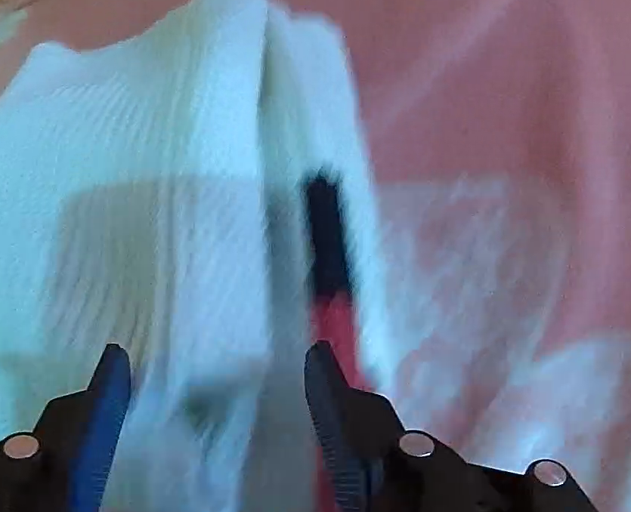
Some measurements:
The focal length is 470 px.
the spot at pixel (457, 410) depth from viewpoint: 178mm
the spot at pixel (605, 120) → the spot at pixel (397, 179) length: 120mm
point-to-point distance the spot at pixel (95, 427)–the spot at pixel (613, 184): 229mm
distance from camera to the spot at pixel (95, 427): 83mm
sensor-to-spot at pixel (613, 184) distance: 191mm
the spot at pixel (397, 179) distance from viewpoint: 225mm
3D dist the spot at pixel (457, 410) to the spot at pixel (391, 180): 111mm
